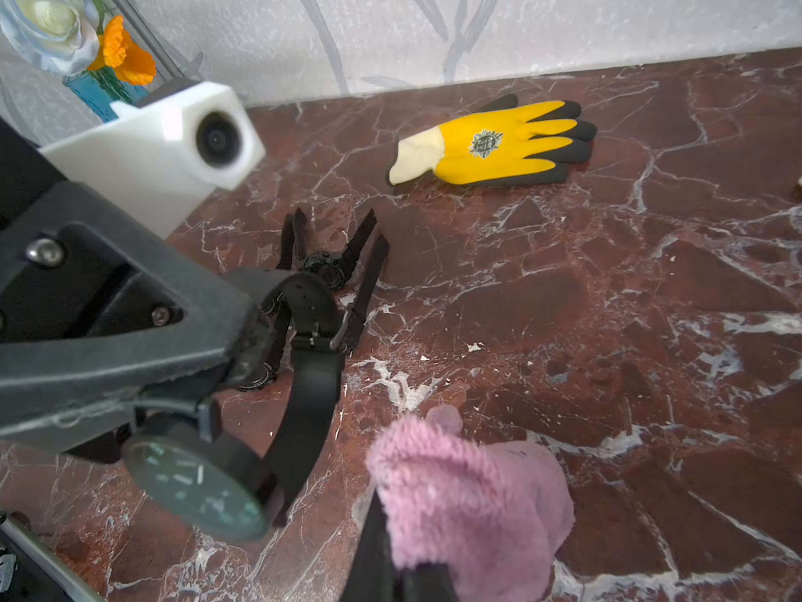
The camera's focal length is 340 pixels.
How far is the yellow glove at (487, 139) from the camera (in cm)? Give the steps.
Physical size: about 23.5 cm
Edge pixels: (401, 140), (592, 139)
Size in the image = sqrt((592 - 401)^2 + (140 - 139)^2) = 191 px
Distance = focal length * physical size / size in the image = 340 * 23.5 / 191 = 41.8 cm
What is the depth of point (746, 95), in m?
0.36
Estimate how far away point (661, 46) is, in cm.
43.6
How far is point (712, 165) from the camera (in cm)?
34.0
